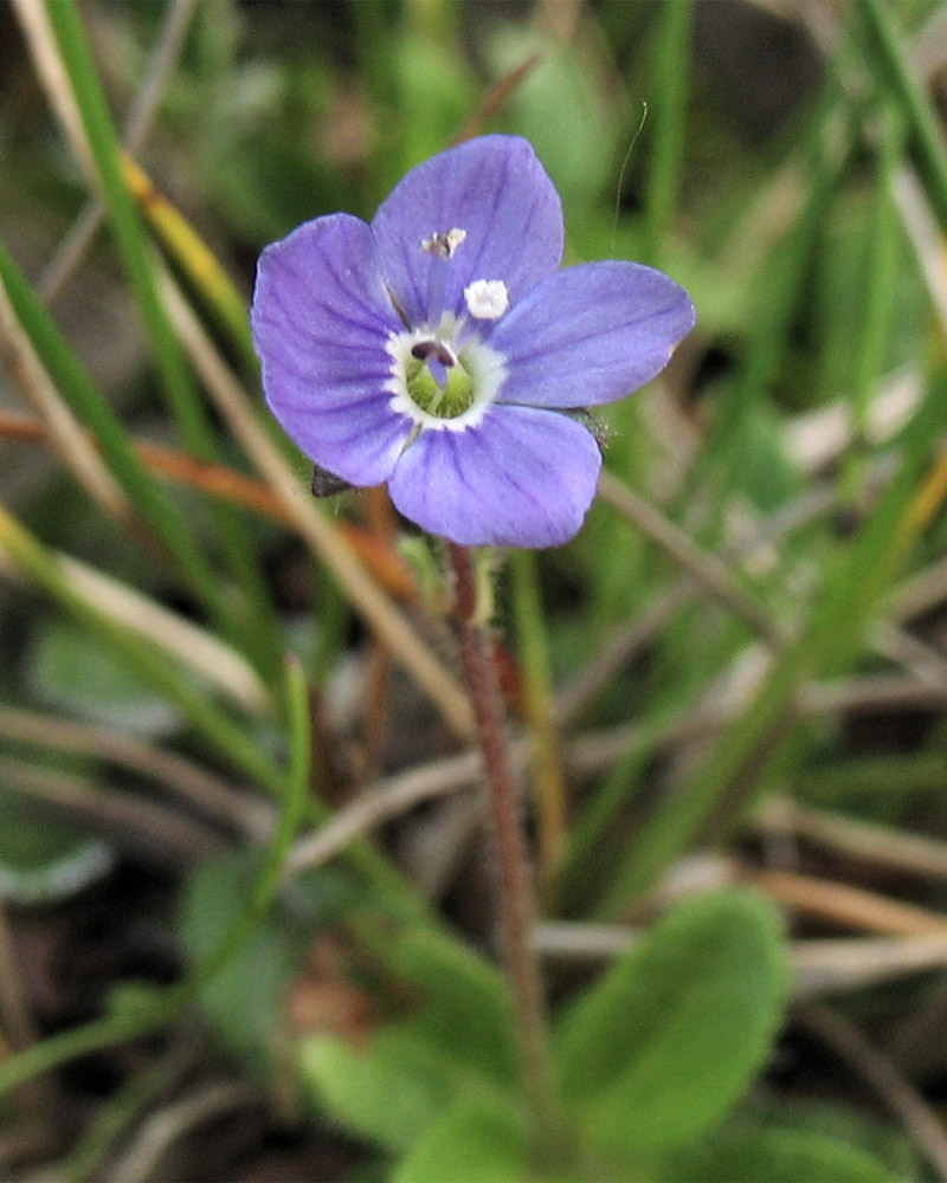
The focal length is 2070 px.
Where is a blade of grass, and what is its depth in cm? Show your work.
Pixel: (319, 521)
Opposite edges: (162, 283), (468, 737)
Apparent span = √((468 - 162)² + (737 - 283)²) = 547 px
Actual span ≈ 1.8 cm
Depth = focal length × actual span / apparent span = 2070 × 1.8 / 547 = 6.8 cm
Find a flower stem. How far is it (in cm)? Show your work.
Pixel: (504, 849)
Opposite edges: (462, 547), (547, 1148)
Apparent span = √((547 - 462)² + (1148 - 547)²) = 607 px
Actual span ≈ 1.6 cm
Depth = focal length × actual span / apparent span = 2070 × 1.6 / 607 = 5.5 cm
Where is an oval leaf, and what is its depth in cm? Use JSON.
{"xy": [675, 1026], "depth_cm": 6.3}
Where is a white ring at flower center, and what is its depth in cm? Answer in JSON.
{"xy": [472, 362], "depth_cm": 5.2}
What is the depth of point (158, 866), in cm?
7.4
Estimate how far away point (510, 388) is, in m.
0.050
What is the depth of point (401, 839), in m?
0.074
